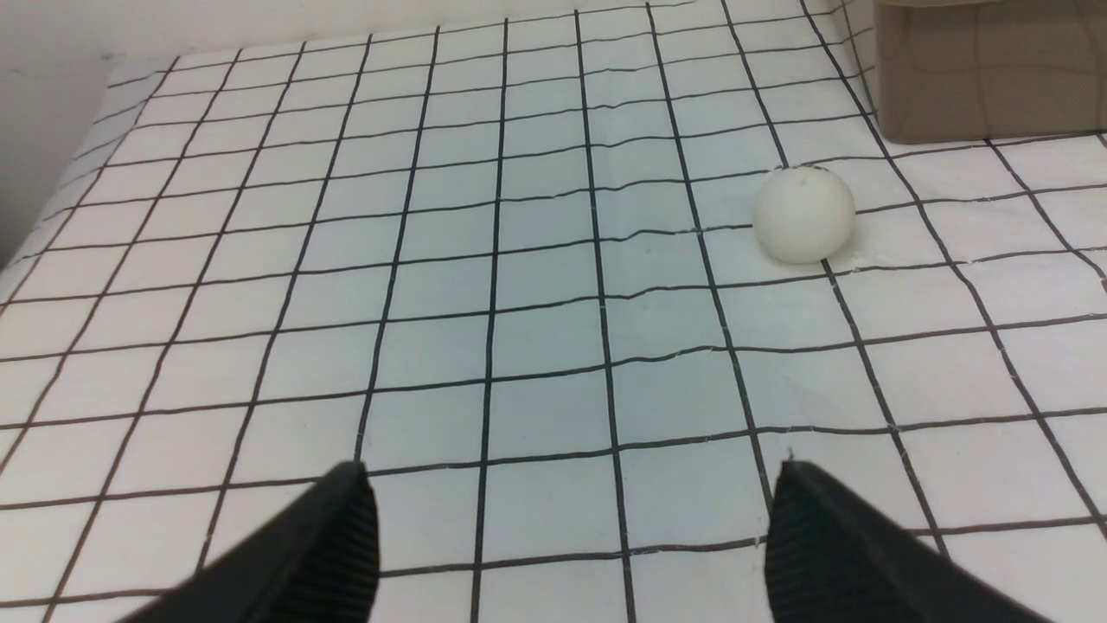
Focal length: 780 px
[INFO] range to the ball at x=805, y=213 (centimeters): 31.1
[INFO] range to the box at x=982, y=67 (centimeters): 33.7
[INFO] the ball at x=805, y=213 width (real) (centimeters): 3.9
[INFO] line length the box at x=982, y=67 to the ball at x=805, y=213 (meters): 0.110
